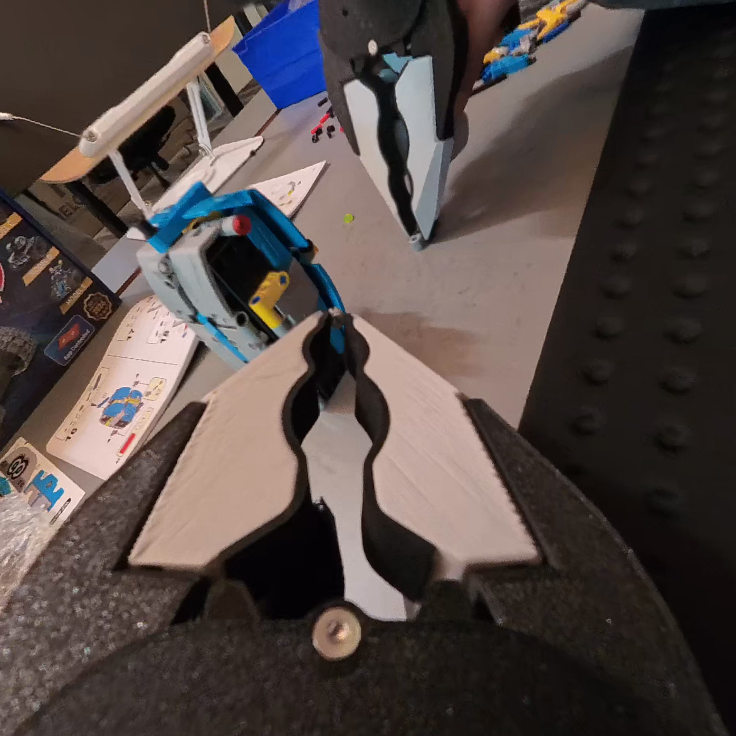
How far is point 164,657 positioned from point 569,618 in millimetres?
52

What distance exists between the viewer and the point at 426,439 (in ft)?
0.284

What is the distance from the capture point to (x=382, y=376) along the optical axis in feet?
0.340

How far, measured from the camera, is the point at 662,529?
13.0 centimetres

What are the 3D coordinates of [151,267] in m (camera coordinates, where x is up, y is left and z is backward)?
(0.045, 0.099, -0.184)

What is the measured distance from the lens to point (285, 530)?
0.069 m

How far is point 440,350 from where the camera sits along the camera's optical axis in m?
0.233

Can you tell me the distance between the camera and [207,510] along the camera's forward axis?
0.070 m

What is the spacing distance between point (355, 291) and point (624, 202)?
16.1 cm

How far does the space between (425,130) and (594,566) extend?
9.40 inches

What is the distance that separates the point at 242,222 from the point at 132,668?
16.1 centimetres

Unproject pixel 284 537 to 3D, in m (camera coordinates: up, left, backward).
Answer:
(-0.028, 0.014, -0.069)

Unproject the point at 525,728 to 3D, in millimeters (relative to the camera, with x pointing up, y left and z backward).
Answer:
(-37, -16, -46)

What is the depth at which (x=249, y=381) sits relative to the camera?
0.329ft

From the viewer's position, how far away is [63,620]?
0.179 ft

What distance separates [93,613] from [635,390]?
16.7 cm

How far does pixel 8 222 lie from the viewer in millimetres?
377
